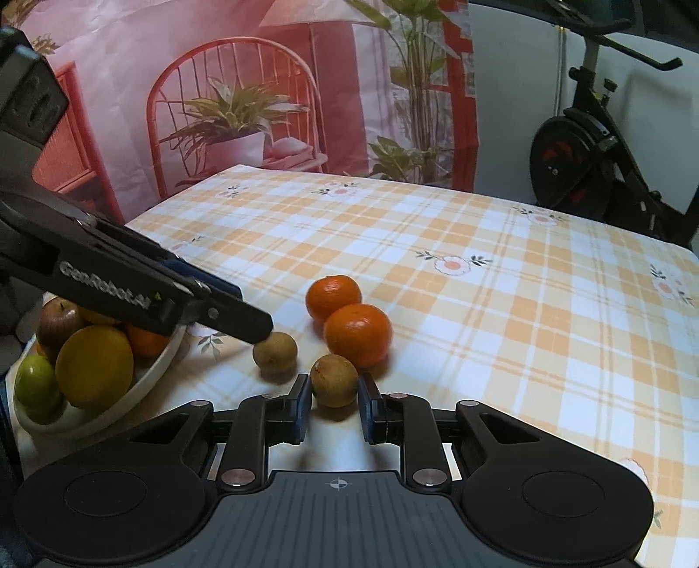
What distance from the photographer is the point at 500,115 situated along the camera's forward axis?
107.9 centimetres

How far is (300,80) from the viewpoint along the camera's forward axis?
626 mm

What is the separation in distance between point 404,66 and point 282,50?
0.320 m

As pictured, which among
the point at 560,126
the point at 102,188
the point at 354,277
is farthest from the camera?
the point at 560,126

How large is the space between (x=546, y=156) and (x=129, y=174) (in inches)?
56.27

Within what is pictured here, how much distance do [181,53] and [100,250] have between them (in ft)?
2.338

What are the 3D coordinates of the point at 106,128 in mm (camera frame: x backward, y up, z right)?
(-512, 396, -512)

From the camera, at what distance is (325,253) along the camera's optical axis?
1.011 feet

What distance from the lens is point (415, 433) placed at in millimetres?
76

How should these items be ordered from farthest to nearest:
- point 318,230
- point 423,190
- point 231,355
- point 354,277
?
point 423,190
point 318,230
point 354,277
point 231,355

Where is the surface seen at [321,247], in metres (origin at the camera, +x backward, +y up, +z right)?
(-0.315, 0.056, -0.014)

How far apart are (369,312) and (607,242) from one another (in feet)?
1.010

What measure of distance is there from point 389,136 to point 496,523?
2.950 ft

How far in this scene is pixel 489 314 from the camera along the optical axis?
0.213m

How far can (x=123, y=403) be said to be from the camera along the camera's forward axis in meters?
0.165

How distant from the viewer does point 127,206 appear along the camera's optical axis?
0.638 metres

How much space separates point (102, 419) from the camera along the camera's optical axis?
0.155 m

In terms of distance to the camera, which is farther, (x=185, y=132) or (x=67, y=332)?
(x=185, y=132)

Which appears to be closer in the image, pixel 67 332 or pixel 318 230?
pixel 67 332

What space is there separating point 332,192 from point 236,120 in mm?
397

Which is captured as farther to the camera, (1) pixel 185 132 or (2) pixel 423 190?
(1) pixel 185 132

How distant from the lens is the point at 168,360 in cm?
20.0

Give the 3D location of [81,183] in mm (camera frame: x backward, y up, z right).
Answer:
(-549, 287, -597)
